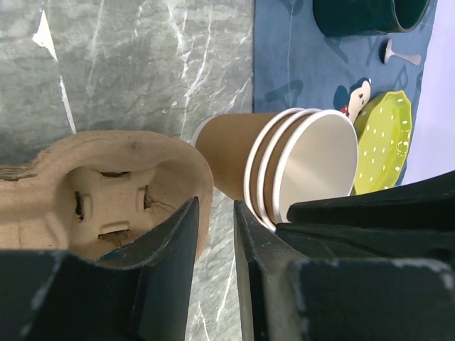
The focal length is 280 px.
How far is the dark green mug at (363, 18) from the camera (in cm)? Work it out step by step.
Physical span ≈ 10.3 cm
Edges: (315, 18), (421, 18)
Span in the image = 421 − 315 = 106 px
Distance = focal length × physical span ÷ span in the image = 280 × 10.3 ÷ 106 = 27.2 cm
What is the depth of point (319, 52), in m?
0.319
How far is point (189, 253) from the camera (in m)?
0.120
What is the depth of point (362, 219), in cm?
13.6
